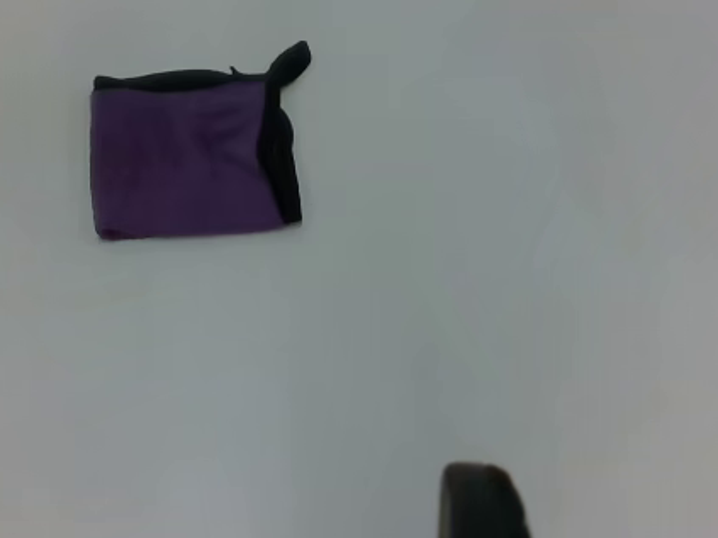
Q: distance from camera to the rag at (190,156)? Roughly is fine. Write numbers in words.
A: Fifty-seven centimetres.
Q: Distance of point (560,90) from the lens? Roughly is fine. Write numbers in words.
A: Sixty-one centimetres.
Q: What's the camera's distance to point (715,302)? Roughly is fine. Write numbers in words.
A: Fifty-four centimetres.
Q: What is the depth value of point (554,150)? Roughly is fine. Write numbers in words.
A: Fifty-nine centimetres.
Q: I'd like the distance from the camera to point (143,67). Roughly is fine. Write numbers in words.
A: Sixty-one centimetres.
Q: How far is point (586,453) from where the picture was taken? Roughly is fine. Write numbers in words.
A: Forty-nine centimetres.
Q: how far away is point (236,375) from the camera in this shot
Roughly is fine. Write numbers in words.
A: Fifty-one centimetres.
